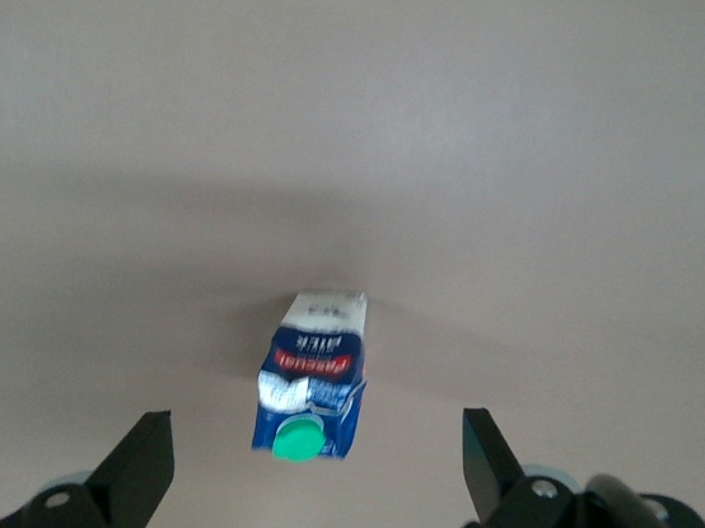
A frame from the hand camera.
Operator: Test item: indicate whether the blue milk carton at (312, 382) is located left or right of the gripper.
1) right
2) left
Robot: 2) left
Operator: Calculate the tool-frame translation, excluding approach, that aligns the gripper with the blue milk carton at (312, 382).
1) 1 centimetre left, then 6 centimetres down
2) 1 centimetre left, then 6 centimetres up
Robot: 1) 1 centimetre left, then 6 centimetres down
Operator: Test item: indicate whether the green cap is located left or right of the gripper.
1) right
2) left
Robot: 2) left
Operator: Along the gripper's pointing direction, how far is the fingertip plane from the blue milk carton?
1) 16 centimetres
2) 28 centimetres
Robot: 1) 16 centimetres
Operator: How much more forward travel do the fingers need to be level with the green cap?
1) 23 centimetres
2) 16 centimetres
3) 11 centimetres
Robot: 2) 16 centimetres
